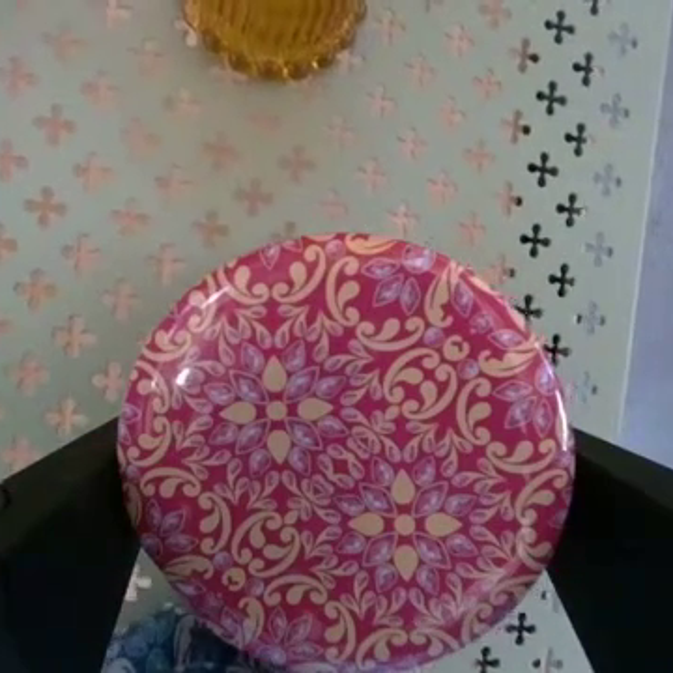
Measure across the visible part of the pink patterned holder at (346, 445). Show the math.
True size ~ 5.8 cm
Opposite edges: (205, 277), (489, 627)
Size in the image = sqrt((489 - 205)**2 + (627 - 277)**2) = 451 px
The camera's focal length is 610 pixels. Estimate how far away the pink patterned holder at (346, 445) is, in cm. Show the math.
Distance = focal length * true size / size in the image = 610 * 5.8 / 451 = 7.8 cm
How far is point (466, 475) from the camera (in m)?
0.08
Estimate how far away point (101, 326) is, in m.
0.12
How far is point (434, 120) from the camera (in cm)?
13.1
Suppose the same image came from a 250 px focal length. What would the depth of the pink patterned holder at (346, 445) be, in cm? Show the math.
Distance = focal length * true size / size in the image = 250 * 5.8 / 451 = 3.2 cm
